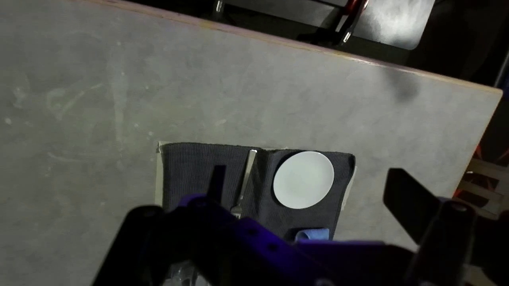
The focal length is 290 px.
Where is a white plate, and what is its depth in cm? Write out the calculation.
Location: (304, 174)
Opposite edges: (280, 202), (326, 157)
Span in the image = sqrt((326 - 280)^2 + (202 - 157)^2) = 64 px
Physical span: about 14.1 cm
Depth = focal length * physical span / span in the image = 290 * 14.1 / 64 = 63.9 cm
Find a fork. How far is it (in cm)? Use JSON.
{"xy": [253, 151], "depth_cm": 59.3}
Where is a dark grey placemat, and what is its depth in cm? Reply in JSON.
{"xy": [191, 159], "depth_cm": 56.5}
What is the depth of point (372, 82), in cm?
60.6
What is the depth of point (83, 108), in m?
0.490
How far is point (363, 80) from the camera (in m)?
0.600
